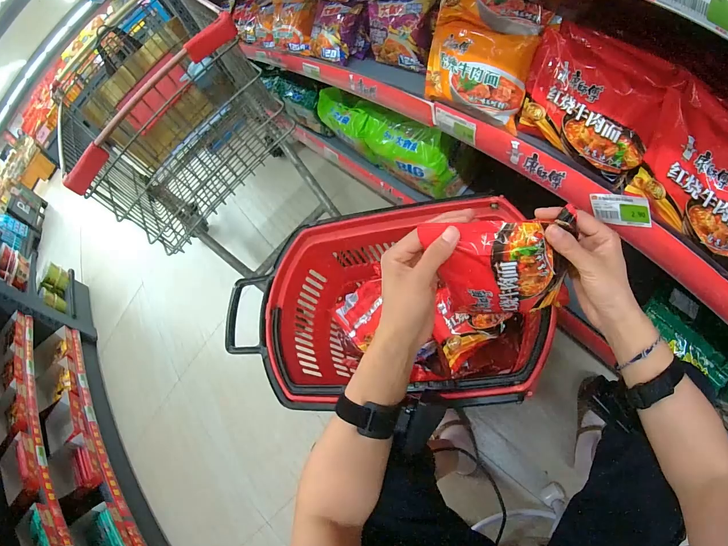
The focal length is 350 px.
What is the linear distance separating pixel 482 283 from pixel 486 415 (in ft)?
1.650

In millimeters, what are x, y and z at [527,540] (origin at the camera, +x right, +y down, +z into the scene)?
(249, 450, 415)

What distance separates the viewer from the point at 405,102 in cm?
54.2

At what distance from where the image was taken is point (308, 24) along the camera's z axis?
65.3 cm

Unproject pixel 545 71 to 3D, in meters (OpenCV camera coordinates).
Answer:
(0.205, -0.246, 0.332)

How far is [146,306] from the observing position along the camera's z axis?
1.254 m

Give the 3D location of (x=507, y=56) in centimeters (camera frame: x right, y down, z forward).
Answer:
(16.4, -26.9, 34.8)

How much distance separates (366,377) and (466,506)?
59.2cm

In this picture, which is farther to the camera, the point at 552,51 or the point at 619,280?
the point at 552,51

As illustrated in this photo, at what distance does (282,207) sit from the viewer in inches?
46.81

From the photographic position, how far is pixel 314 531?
0.271m

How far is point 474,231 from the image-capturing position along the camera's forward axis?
299 mm

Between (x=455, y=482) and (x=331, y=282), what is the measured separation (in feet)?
1.703

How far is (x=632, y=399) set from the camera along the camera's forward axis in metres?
0.251

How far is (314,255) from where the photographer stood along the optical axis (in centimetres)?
66.1

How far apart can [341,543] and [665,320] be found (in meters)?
0.536

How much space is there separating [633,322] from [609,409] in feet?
0.313

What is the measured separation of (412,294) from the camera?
30.6 cm

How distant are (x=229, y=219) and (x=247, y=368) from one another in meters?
0.536

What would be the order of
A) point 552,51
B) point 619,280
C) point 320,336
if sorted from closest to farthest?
point 619,280 < point 552,51 < point 320,336

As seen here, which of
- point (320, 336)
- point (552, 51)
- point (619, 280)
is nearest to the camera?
point (619, 280)

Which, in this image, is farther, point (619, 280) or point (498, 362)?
point (498, 362)
